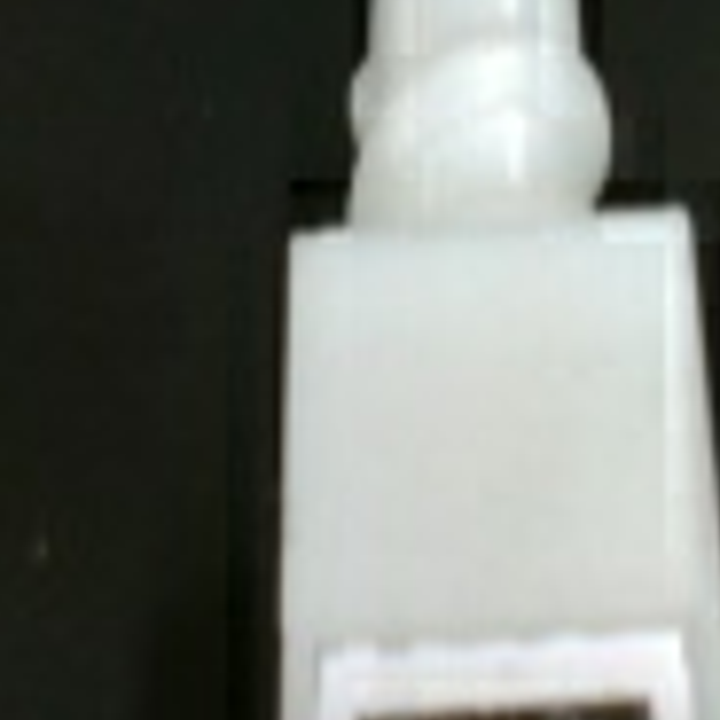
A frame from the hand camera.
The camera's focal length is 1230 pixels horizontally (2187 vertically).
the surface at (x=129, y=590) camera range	4.7 in
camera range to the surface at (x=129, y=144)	5.3 in
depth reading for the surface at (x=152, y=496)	4.8 in
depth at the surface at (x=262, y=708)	4.5 in
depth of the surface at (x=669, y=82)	5.2 in
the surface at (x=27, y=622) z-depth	4.7 in
